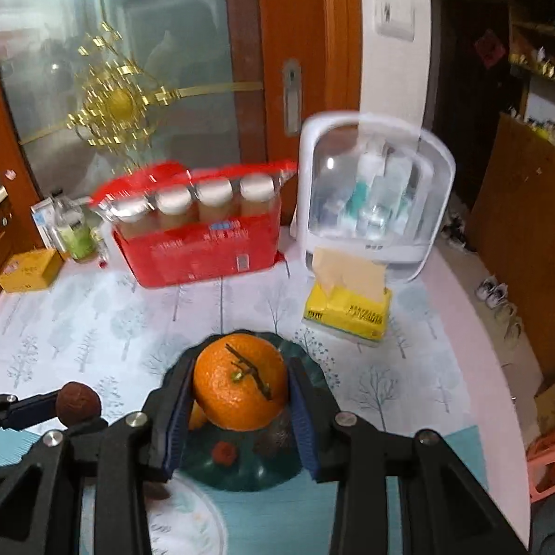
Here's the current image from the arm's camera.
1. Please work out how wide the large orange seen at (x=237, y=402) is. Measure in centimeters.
About 3.7 cm.
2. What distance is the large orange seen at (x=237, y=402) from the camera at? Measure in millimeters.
About 100 mm.
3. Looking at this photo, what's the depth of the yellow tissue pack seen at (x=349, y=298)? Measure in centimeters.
About 41.8 cm.
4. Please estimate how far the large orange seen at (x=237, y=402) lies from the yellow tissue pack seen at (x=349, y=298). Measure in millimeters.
About 361 mm.
